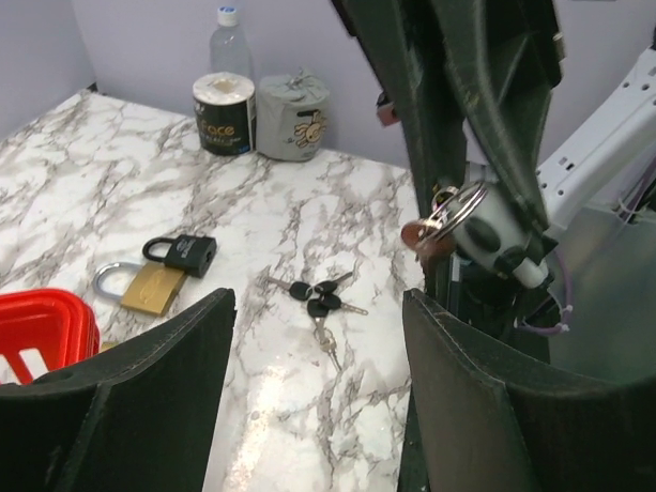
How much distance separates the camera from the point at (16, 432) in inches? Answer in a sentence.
The point at (16, 432) lies at roughly 2.0 inches from the camera.
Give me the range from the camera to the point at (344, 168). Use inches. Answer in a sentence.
The point at (344, 168) has a depth from the camera of 28.8 inches.
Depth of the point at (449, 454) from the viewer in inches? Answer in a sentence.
Looking through the camera, the point at (449, 454) is about 3.6 inches away.
